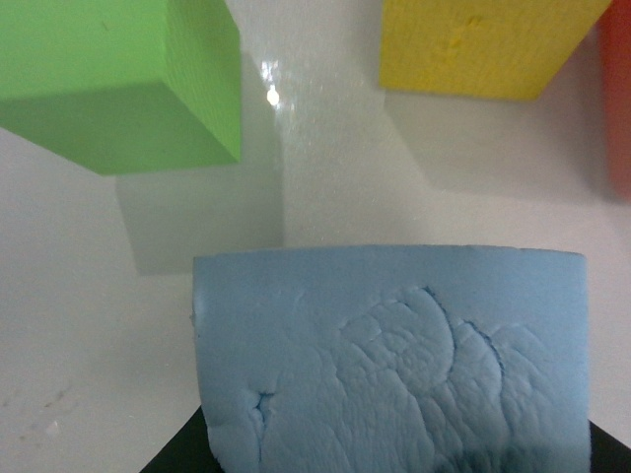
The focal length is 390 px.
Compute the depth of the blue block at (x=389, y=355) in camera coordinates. The camera is 2 inches from the blue block at (x=389, y=355).
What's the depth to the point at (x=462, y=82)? It's about 6 inches away.
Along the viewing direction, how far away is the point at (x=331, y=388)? The depth is 2 inches.
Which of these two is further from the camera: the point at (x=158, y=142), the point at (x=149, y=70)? The point at (x=158, y=142), it's more distant.
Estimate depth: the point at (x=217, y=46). Maybe 6 inches.
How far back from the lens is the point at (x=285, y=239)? It's about 6 inches away.
